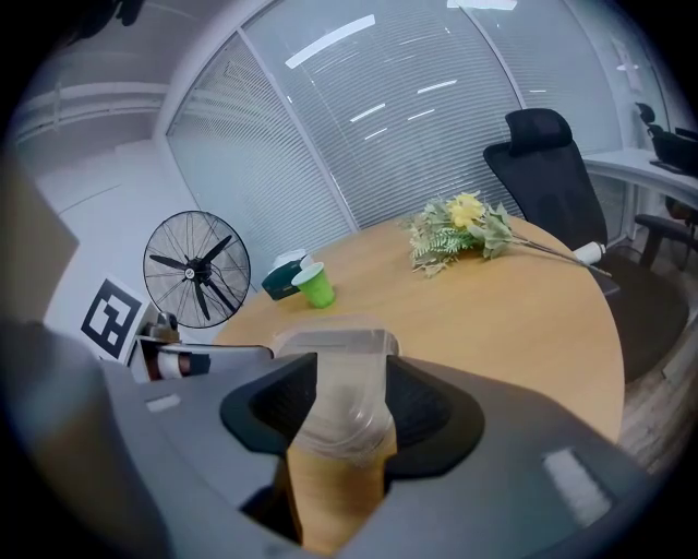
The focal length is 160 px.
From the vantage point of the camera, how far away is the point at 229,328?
50.7 cm

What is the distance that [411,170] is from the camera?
677 mm

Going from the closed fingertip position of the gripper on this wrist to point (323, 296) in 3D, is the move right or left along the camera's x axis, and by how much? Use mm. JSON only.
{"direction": "left", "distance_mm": 49}

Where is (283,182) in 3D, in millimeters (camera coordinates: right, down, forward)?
(-389, -525, 819)

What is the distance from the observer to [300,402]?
0.246 ft

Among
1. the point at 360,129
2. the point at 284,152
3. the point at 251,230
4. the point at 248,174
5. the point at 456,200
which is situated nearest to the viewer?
the point at 456,200

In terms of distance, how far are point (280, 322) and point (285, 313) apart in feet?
0.104

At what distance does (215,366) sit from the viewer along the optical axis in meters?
0.104

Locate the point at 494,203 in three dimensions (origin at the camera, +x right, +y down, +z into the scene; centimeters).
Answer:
(72.2, -36.6, 64.0)

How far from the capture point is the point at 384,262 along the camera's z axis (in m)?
0.383

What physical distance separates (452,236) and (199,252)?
4.206ft

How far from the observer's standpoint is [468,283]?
20.5cm

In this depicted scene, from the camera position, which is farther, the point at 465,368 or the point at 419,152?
the point at 419,152

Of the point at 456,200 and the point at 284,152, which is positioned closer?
the point at 456,200

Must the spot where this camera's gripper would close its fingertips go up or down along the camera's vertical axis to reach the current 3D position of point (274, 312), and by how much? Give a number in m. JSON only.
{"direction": "down", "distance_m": 0.051}

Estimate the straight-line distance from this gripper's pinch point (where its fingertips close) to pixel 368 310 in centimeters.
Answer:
16.2

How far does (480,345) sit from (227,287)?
1356 millimetres

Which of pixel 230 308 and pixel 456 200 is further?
pixel 230 308

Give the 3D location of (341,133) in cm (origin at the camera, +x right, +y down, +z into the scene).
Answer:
(-4.8, -68.2, 64.6)

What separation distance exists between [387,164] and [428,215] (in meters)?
0.587

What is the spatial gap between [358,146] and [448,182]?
0.465 metres

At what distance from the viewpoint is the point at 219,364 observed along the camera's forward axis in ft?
0.350

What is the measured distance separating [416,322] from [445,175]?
2.581 ft

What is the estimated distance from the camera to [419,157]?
637 mm

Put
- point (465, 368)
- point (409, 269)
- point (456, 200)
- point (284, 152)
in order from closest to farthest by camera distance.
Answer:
1. point (465, 368)
2. point (456, 200)
3. point (409, 269)
4. point (284, 152)

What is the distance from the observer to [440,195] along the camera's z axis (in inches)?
27.76

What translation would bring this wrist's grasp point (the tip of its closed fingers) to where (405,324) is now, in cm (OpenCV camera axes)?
(7.7, 1.1, 9.8)
